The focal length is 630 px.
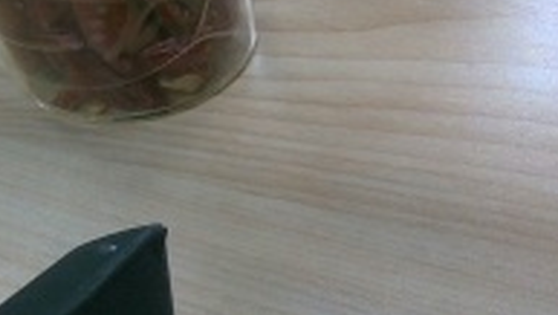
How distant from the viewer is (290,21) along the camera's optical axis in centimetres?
19.1

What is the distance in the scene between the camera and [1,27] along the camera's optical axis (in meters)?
0.158

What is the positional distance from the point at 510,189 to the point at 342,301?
48 millimetres

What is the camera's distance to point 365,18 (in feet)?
0.618

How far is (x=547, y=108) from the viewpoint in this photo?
0.510 feet

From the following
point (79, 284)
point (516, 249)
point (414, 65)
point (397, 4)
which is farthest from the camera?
point (397, 4)

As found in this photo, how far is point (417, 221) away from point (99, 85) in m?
0.081

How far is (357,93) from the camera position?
16.7 centimetres

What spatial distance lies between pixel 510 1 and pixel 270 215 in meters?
0.106

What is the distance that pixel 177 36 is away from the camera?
15.5cm

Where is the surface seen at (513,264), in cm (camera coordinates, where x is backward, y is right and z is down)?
(-12.6, 4.9, 2.3)

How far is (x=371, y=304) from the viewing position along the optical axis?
0.124m

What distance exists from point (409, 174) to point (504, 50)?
0.055m

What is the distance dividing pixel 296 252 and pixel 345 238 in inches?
0.43

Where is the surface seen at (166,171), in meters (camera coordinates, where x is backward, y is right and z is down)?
(-0.155, -0.025, 0.004)

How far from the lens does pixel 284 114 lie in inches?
6.46

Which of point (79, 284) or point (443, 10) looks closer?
point (79, 284)

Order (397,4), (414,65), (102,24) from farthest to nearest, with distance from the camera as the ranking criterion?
(397,4) > (414,65) > (102,24)

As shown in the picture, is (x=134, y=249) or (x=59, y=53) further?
(x=59, y=53)

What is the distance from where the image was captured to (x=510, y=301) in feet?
0.392

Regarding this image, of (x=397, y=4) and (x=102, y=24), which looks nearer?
(x=102, y=24)

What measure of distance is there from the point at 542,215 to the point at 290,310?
0.196ft

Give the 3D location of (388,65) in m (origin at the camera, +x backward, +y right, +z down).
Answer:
(-0.173, 0.031, -0.025)
